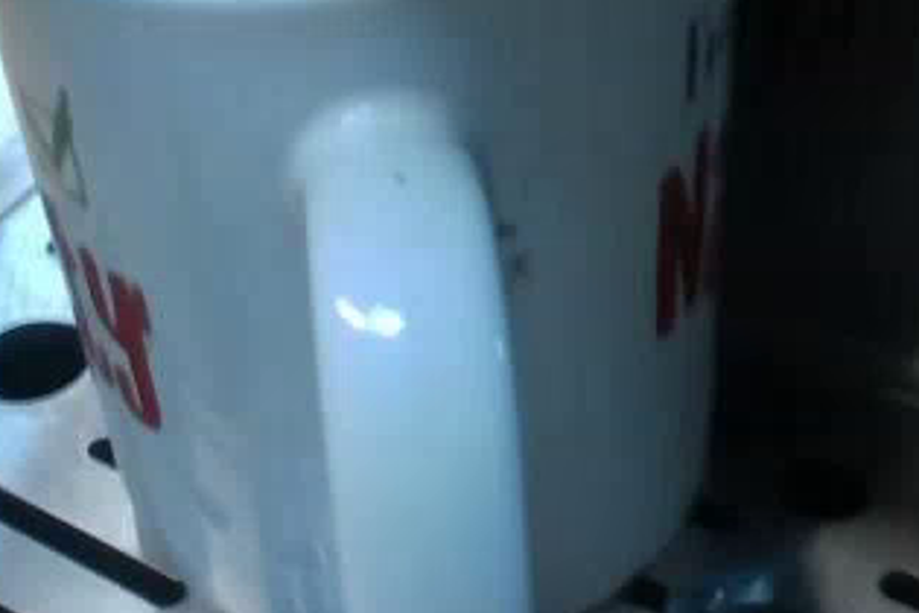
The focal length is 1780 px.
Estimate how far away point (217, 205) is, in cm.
17.2
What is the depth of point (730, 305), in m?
0.26
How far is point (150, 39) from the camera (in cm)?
16.3
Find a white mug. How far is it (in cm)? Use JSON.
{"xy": [366, 54], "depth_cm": 15.9}
